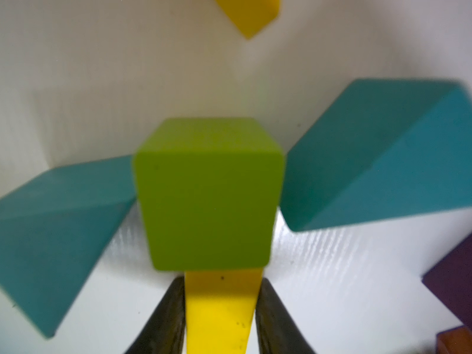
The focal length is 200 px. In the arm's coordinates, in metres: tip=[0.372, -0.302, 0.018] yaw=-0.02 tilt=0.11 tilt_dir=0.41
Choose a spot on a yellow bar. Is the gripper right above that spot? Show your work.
Yellow bar: pixel (221, 294)
Spot straight below the gripper: (222, 288)
Offset right in the picture ≈ -0.001 m
Offset up in the picture ≈ 0.014 m, ignoring height (the point only appears below the landing spot because of the viewpoint)
Picture right, in the arm's axes = (cos(yaw), sin(yaw)) = (cos(-0.02), sin(-0.02)) = (1.000, -0.020)
Picture up, in the arm's axes = (-sin(yaw), cos(yaw)) = (0.020, 1.000)
Move = offset right * picture right + offset up * picture up = -0.001 * (1.000, -0.020) + 0.014 * (0.020, 1.000) = (-0.001, 0.014) m
Goal = tip + move = (0.372, -0.302) + (-0.001, 0.014) = (0.371, -0.288) m
Distance to move = sqrt((-0.001)^2 + 0.014^2) = 0.014 m
Lined up (within 0.02 m)? 0.014 < 0.02, so yes
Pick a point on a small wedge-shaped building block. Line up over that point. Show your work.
Small wedge-shaped building block: pixel (400, 152)
Spot straight below the gripper: (222, 288)
Offset right in the picture ≈ 0.033 m
Offset up in the picture ≈ 0.073 m
Picture right, in the arm's axes = (cos(yaw), sin(yaw)) = (cos(-0.02), sin(-0.02)) = (1.000, -0.020)
Picture up, in the arm's axes = (-sin(yaw), cos(yaw)) = (0.020, 1.000)
Move = offset right * picture right + offset up * picture up = 0.033 * (1.000, -0.020) + 0.073 * (0.020, 1.000) = (0.034, 0.072) m
Goal = tip + move = (0.372, -0.302) + (0.034, 0.072) = (0.406, -0.230) m
Distance to move = sqrt(0.034^2 + 0.072^2) = 0.080 m
Lined up to begin with (within 0.02 m)? 0.080 >= 0.02, so no
